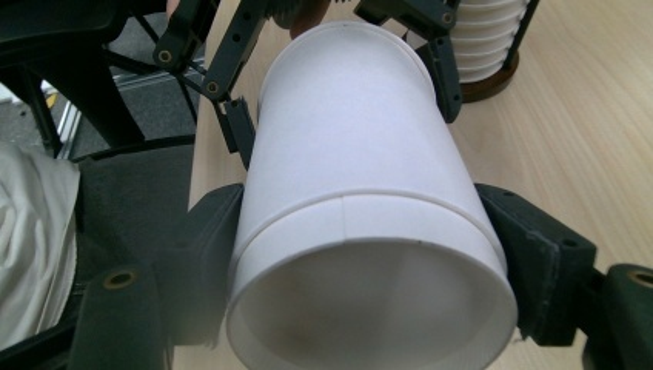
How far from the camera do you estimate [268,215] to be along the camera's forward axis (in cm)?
6.6

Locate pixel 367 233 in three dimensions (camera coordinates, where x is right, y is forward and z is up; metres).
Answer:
(0.007, 0.057, -0.008)

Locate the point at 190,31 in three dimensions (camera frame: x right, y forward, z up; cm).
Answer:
(-6.2, 15.2, 7.0)

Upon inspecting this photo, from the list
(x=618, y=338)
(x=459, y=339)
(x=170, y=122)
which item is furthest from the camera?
(x=170, y=122)

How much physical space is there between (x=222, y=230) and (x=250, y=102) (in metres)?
0.276

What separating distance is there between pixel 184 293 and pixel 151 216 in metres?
0.336

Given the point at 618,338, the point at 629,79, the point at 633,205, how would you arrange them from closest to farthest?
the point at 618,338
the point at 633,205
the point at 629,79

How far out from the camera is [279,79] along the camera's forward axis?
0.113m

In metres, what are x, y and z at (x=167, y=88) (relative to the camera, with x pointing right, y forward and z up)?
(-0.727, 1.526, 0.439)

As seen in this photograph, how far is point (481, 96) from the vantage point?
28.7 cm

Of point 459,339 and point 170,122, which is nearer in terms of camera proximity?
point 459,339

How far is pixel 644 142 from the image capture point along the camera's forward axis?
249 millimetres

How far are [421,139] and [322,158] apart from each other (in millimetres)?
25

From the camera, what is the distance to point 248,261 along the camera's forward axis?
0.211 feet

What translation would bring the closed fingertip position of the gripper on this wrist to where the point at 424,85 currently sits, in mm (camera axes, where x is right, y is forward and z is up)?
(26, 5, 41)

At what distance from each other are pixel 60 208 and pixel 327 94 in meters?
0.374

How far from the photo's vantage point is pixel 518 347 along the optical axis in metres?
0.197

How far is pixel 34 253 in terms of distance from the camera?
1.005 feet

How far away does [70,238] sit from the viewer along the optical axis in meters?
0.332

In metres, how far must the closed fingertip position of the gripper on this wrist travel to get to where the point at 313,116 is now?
0.039

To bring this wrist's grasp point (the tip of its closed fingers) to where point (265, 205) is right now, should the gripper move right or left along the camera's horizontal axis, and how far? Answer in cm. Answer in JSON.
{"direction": "left", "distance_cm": 2.1}

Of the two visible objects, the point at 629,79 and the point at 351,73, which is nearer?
the point at 351,73

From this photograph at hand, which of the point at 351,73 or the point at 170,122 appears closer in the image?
the point at 351,73

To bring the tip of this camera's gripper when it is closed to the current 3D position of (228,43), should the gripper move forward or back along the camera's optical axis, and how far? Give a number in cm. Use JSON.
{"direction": "forward", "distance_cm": 3.5}

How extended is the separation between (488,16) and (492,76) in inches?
2.45

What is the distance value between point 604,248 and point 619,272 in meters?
0.201

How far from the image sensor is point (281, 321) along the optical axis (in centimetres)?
8.4
